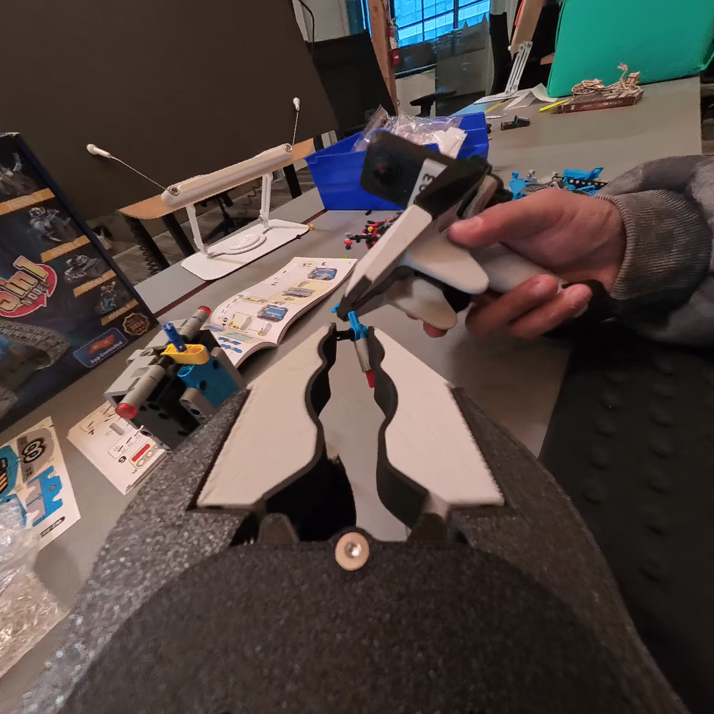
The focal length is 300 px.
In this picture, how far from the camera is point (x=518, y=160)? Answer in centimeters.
64.0
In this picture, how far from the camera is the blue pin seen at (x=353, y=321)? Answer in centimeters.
14.4
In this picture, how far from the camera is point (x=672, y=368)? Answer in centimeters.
19.4
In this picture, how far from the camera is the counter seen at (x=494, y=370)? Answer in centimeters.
24.8
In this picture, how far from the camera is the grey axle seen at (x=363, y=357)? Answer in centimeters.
14.4
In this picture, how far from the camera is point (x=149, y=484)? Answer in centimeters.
6.6
